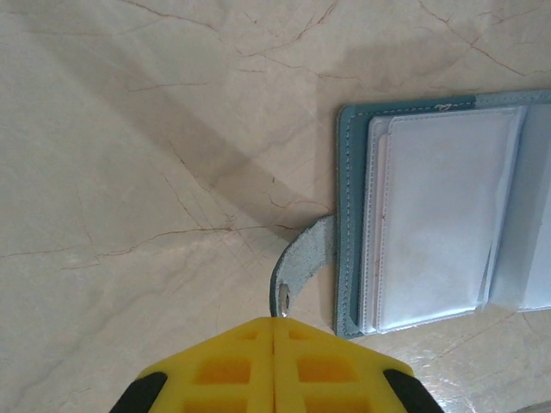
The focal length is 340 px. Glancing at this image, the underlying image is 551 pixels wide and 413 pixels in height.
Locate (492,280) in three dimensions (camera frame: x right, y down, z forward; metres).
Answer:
(0.106, 0.035, 0.160)

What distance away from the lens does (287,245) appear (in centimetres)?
13.2

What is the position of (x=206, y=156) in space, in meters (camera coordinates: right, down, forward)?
(-0.022, -0.018, 0.115)

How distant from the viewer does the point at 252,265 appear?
134 millimetres

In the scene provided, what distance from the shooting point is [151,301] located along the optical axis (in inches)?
5.04

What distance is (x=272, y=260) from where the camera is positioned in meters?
0.14

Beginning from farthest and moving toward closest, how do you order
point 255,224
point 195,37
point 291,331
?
1. point 255,224
2. point 195,37
3. point 291,331

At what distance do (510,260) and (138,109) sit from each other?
16.7cm

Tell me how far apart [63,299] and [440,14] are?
0.17 metres

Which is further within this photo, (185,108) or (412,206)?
(412,206)

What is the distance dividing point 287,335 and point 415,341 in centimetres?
12.5

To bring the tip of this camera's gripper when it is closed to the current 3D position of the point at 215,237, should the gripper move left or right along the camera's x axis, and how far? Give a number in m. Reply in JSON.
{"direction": "left", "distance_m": 0.021}

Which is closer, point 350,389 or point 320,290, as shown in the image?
point 350,389

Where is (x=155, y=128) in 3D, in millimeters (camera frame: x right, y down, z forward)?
(-37, -25, 108)

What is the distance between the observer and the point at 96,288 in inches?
4.75

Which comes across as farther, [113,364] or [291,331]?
[113,364]

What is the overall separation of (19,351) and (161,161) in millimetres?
87

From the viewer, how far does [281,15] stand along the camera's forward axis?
0.11 meters

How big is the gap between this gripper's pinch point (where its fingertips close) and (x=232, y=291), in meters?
0.05

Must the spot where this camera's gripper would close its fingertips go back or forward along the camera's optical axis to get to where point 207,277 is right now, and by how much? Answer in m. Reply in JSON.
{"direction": "forward", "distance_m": 0.038}

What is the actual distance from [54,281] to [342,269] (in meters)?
0.11

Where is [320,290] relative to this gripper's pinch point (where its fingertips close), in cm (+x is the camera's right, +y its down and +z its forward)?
(2.1, 0.1, 5.4)

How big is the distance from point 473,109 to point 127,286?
0.15 metres

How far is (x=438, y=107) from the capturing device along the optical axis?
12.6cm

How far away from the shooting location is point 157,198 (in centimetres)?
11.6

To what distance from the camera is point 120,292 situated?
12.4cm

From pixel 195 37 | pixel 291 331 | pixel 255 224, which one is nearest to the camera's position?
pixel 291 331
